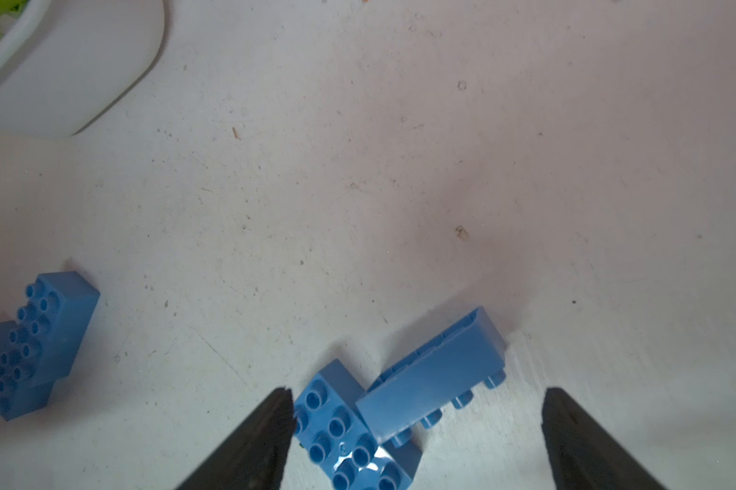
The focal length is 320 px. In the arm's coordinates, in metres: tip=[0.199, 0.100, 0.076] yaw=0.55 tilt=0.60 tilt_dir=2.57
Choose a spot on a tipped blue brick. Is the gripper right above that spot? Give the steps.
Tipped blue brick: pixel (435, 372)
Going straight down, the gripper lands at: (438, 360)
Offset right in the image ≈ -0.002 m
Offset up in the image ≈ -0.005 m
Image right, in the arm's axes = (cos(yaw), sin(yaw)) = (cos(0.55), sin(0.55)) = (0.853, 0.523)
Image up, in the arm's axes = (-sin(yaw), cos(yaw)) = (-0.523, 0.853)
Move = offset right × image right + offset up × image up = -0.002 × (0.853, 0.523) + (-0.005) × (-0.523, 0.853) = (0.001, -0.005) m
Target = tip + move = (0.199, 0.100) + (0.001, -0.005) = (0.200, 0.095) m
Distance to move = √(0.001² + (-0.005)²) = 0.005 m
Lined up (within 0.02 m)? 0.005 < 0.02, so yes
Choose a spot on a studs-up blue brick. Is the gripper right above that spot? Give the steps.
Studs-up blue brick: pixel (352, 436)
Going straight down, the gripper lands at: (438, 360)
Offset right in the image ≈ -0.045 m
Offset up in the image ≈ -0.041 m
Image right, in the arm's axes = (cos(yaw), sin(yaw)) = (cos(0.55), sin(0.55)) = (0.853, 0.523)
Image up, in the arm's axes = (-sin(yaw), cos(yaw)) = (-0.523, 0.853)
Move = offset right × image right + offset up × image up = -0.045 × (0.853, 0.523) + (-0.041) × (-0.523, 0.853) = (-0.017, -0.059) m
Target = tip + move = (0.199, 0.100) + (-0.017, -0.059) = (0.182, 0.041) m
Distance to move = √((-0.017)² + (-0.059)²) = 0.061 m
Lined up (within 0.02 m)? 0.061 ≥ 0.02, so no
